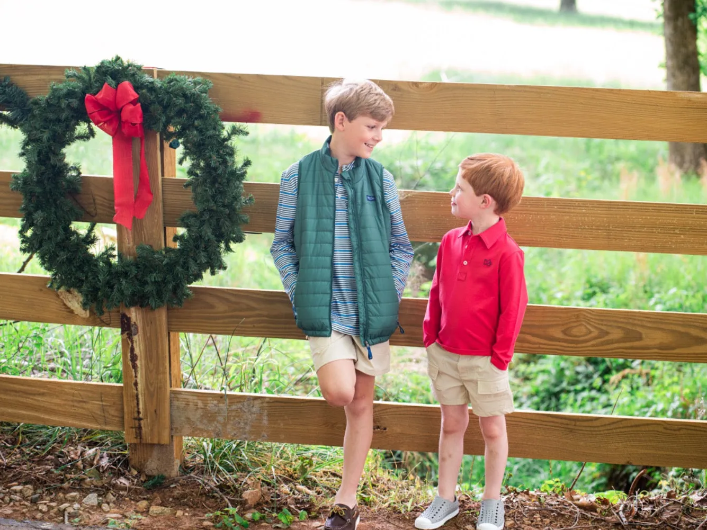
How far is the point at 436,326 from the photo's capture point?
286 cm

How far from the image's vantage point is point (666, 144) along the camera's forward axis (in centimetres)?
1072

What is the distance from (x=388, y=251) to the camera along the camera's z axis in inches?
111

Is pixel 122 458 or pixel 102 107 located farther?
pixel 122 458

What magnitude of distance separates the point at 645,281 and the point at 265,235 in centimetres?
401

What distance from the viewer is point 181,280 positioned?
2966 millimetres

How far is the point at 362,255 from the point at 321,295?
23cm

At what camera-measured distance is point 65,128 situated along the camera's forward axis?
2.90 meters

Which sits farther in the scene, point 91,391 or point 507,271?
point 91,391

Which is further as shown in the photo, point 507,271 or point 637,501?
point 637,501

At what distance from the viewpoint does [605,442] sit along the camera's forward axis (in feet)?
10.4

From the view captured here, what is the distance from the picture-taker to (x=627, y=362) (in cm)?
559

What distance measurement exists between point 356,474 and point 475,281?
96 centimetres

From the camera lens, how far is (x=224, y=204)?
2.87m

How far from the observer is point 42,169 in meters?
2.89

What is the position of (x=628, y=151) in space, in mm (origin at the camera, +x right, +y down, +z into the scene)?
(4317, -1777, 10710)

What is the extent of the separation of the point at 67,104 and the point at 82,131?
299 millimetres

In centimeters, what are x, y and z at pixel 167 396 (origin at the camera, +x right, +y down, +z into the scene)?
(-88, 63, 322)

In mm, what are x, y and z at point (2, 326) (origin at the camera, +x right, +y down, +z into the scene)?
(-2043, 358, 3954)

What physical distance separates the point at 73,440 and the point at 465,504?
203cm

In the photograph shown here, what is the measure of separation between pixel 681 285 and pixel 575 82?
9.20m
